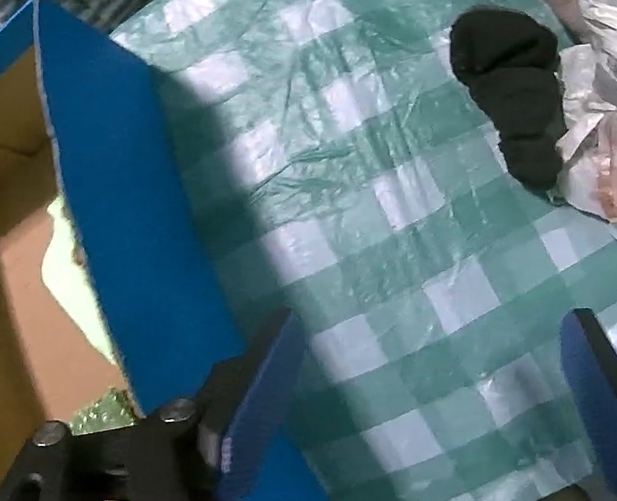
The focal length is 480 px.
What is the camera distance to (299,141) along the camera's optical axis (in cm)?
26.1

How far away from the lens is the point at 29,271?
1.065ft

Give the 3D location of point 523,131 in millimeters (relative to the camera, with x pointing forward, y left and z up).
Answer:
(194, -96, 53)

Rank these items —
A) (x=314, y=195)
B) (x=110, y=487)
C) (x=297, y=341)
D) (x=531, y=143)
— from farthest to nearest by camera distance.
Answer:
(x=314, y=195), (x=531, y=143), (x=297, y=341), (x=110, y=487)

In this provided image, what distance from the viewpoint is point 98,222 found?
0.185m

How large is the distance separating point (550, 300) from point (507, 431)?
76mm

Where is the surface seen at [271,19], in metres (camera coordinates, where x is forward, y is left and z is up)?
(0.267, 0.028, 0.138)

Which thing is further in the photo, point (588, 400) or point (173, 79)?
point (173, 79)

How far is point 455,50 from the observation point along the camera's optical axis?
0.209m

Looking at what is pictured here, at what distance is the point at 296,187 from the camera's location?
26.1 cm

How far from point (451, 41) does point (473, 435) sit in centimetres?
20.7

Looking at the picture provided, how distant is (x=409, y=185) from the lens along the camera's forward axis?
24.3cm

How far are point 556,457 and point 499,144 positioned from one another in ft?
0.572

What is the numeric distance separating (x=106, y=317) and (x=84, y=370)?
180 mm

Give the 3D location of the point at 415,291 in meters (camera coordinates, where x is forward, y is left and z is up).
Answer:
(0.242, -0.055, -0.022)

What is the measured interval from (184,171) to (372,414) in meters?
0.177

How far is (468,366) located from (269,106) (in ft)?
0.593

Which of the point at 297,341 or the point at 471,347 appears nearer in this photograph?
the point at 297,341

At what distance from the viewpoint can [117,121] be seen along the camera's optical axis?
0.230 metres

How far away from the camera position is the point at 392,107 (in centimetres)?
24.6

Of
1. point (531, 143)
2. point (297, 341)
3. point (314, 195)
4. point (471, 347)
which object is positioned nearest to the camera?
point (297, 341)

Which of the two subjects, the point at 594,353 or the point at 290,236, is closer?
the point at 594,353

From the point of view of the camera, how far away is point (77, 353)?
1.018 feet
